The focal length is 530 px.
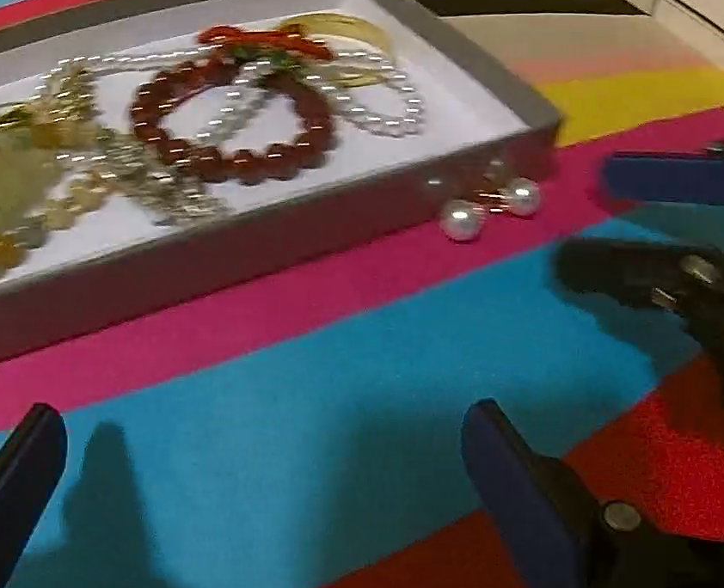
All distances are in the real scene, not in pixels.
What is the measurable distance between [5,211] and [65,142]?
40mm

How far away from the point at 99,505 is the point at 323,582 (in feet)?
0.19

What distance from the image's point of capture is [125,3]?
216mm

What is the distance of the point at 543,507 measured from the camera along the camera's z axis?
80 millimetres

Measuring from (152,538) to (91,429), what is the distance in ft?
0.11

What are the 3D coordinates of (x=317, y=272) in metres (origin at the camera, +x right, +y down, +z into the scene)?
(-0.014, -0.007, 0.164)

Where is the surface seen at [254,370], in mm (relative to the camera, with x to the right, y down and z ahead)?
(-29, 21, 140)

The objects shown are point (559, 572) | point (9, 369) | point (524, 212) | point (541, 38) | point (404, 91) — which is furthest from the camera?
point (541, 38)

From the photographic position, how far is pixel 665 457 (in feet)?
0.46

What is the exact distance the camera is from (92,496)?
111mm

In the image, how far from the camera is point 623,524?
0.07 metres

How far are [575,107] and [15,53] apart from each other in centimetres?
28.8

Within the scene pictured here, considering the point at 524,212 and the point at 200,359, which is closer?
the point at 200,359

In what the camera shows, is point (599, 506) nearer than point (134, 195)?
Yes

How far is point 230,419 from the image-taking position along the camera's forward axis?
0.429ft

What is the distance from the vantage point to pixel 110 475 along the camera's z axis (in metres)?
0.12

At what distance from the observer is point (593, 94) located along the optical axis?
0.878 feet

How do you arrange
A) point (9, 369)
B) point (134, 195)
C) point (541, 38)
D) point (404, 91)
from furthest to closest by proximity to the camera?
point (541, 38)
point (404, 91)
point (134, 195)
point (9, 369)

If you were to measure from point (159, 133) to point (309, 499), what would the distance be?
0.446ft

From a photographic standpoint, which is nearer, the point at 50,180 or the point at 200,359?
the point at 200,359

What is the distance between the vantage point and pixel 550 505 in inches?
3.10

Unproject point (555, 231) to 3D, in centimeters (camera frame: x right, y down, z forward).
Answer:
(7.4, -2.2, 19.1)

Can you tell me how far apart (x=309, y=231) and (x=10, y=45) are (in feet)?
0.62
